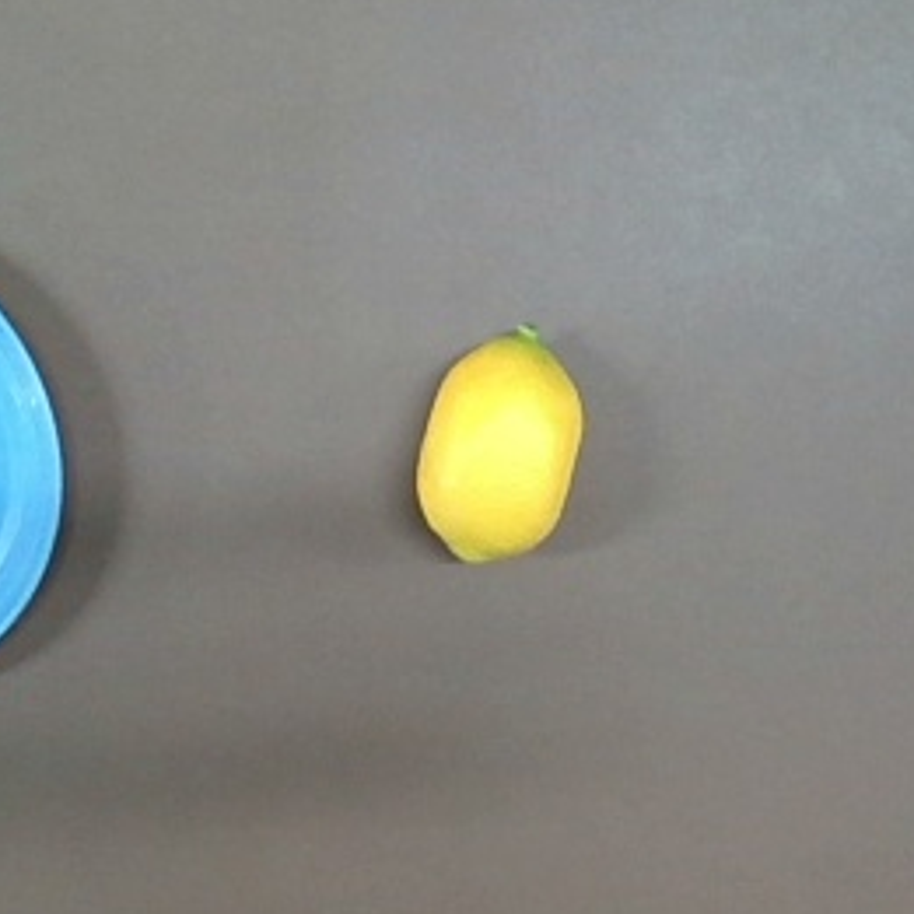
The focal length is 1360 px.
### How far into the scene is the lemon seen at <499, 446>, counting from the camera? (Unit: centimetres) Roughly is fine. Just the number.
50

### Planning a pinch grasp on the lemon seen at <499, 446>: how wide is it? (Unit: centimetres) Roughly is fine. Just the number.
6

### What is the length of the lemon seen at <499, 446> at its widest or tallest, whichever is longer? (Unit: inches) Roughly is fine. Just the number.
4

